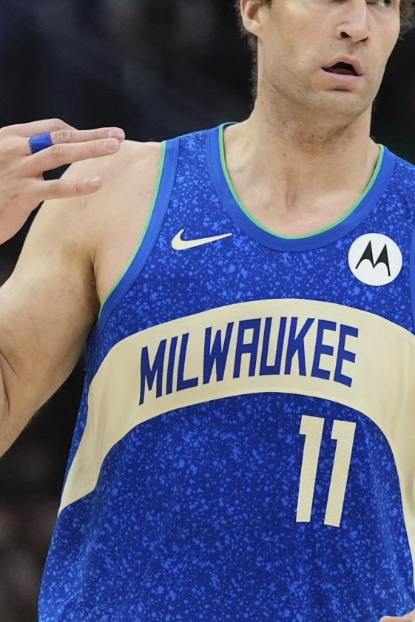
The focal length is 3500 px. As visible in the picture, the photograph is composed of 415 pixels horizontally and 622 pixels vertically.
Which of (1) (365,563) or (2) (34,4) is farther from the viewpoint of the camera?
(2) (34,4)

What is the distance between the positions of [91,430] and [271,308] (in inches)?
19.0

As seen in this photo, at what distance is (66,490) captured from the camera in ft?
23.1

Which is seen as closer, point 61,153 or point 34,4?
point 61,153

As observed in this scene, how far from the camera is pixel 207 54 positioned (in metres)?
25.5

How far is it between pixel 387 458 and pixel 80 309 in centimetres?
69

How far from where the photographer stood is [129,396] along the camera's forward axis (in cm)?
677

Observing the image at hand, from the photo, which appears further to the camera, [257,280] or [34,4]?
[34,4]

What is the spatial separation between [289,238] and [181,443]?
477 millimetres

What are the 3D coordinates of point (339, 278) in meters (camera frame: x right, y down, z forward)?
(0.26, -0.06, 6.74)

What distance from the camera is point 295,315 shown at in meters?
6.69

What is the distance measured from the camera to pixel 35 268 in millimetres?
6953

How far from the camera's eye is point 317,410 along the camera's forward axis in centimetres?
661

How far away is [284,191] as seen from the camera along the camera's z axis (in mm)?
7035

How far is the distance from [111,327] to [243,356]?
1.01 ft

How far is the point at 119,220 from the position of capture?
6.90 meters

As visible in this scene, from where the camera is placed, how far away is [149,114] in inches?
878

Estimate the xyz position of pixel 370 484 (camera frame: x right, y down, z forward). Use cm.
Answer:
(31, 33, 666)

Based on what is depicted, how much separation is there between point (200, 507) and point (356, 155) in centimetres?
92

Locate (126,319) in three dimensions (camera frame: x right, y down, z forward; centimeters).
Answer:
(-16, 2, 679)

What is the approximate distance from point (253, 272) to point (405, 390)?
371 millimetres
